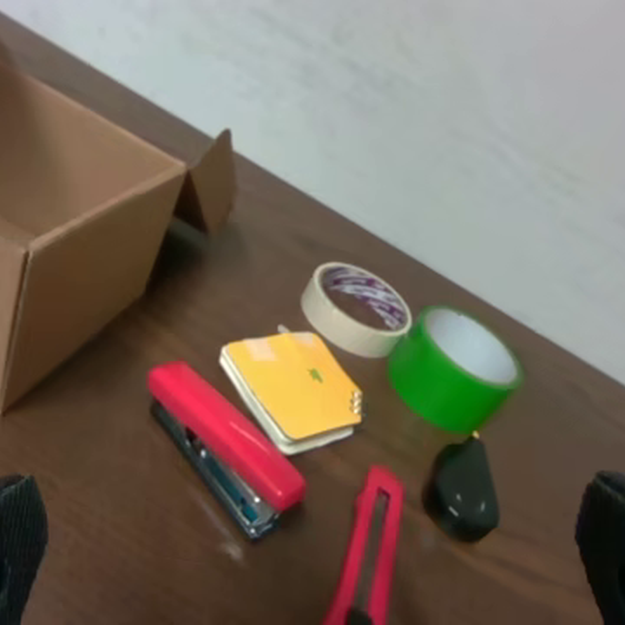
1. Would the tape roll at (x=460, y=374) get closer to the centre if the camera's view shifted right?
yes
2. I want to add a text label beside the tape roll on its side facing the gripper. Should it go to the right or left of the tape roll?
left
